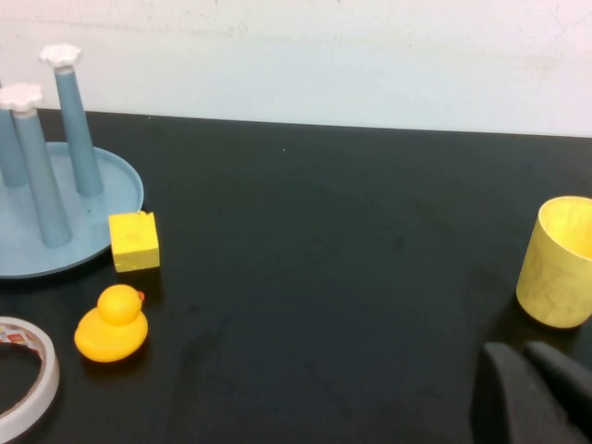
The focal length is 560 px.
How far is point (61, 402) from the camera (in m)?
0.301
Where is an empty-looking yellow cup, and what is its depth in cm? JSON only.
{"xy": [560, 262], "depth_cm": 34.4}
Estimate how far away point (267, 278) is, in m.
0.380
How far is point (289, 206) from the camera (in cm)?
43.8
